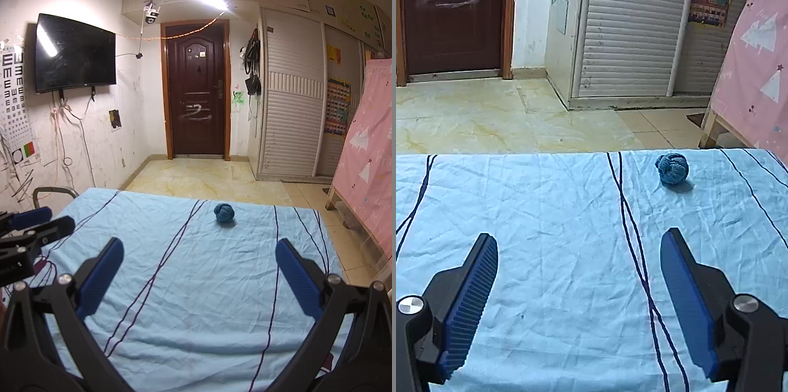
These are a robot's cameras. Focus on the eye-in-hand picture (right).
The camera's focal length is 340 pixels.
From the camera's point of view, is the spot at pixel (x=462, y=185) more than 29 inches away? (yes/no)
No
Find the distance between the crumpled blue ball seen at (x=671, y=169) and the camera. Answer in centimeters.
Maybe 35.7 centimeters.
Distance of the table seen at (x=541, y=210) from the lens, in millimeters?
Looks like 313 millimeters.
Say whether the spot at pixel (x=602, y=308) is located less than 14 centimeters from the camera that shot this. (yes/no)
No
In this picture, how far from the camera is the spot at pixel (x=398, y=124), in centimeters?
174.4 centimeters from the camera.
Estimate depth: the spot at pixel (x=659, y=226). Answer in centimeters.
I'd say 31.7 centimeters.
